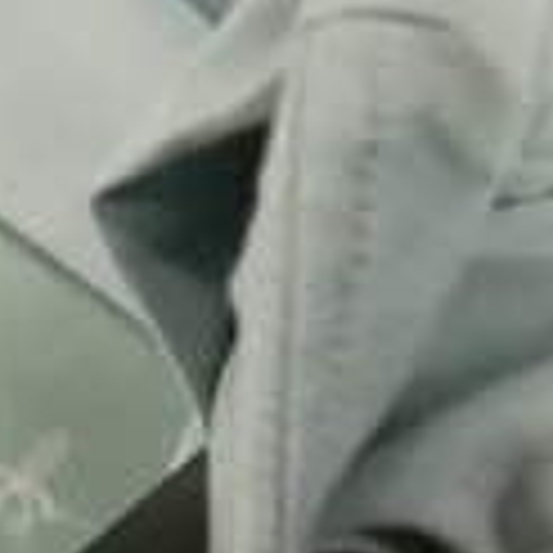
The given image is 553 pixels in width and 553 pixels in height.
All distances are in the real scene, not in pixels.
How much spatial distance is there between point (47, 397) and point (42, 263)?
0.164 ft

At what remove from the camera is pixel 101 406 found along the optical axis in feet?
1.191

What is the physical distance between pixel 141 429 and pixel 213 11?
0.475 ft

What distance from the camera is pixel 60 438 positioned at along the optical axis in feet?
1.218

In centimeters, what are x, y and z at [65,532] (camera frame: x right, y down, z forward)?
(-7.8, 9.5, 38.1)

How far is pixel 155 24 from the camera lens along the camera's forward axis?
0.324 metres

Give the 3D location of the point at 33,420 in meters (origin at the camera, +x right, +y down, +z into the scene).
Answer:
(-0.089, 0.053, 0.373)

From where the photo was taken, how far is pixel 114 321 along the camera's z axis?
0.353 metres

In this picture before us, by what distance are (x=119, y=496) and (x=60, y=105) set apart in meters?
0.140

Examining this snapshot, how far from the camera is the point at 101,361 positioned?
35.9 centimetres

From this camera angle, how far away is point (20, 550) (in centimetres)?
38.9

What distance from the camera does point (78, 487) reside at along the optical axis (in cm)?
37.4

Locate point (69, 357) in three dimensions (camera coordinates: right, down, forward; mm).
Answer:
(-73, 29, 363)

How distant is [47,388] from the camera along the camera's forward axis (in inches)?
14.51

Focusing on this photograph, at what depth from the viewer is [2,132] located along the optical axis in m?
0.349

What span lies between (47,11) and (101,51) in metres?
0.023
